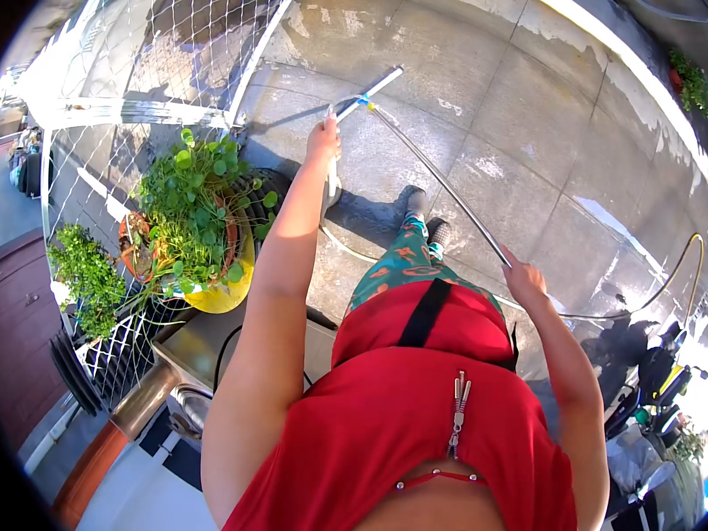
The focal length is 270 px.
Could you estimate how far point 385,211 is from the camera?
50.98 inches

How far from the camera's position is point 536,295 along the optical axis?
41.5cm

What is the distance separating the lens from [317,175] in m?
0.424

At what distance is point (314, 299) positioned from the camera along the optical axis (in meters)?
1.535

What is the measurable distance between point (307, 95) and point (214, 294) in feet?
3.405

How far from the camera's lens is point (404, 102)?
1.095m

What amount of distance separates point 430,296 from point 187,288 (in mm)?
713

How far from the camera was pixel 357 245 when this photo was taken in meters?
1.375

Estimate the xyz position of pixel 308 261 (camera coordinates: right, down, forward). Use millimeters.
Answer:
(-71, -5, 417)

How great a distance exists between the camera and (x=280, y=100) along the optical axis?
120.3cm

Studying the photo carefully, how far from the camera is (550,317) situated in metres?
0.379

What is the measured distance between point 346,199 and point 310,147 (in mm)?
859

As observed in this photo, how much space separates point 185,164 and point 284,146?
2.429 feet

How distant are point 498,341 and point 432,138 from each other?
108.4cm

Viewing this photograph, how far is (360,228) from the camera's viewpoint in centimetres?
134.1

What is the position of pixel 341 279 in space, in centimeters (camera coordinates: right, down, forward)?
(-6.4, 7.1, 142.9)

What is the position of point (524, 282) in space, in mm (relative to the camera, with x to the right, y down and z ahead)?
(324, 36, 446)

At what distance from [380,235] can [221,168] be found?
0.860 meters
